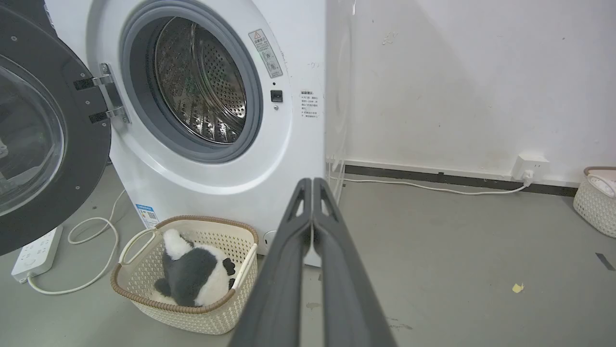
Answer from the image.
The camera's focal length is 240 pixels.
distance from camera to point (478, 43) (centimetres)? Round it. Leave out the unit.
71
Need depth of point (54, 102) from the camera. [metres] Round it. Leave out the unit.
0.44
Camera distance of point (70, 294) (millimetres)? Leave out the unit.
613
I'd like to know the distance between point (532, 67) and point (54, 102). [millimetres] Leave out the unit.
1242
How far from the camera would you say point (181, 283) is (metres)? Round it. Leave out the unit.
0.52
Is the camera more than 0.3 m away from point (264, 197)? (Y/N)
Y.
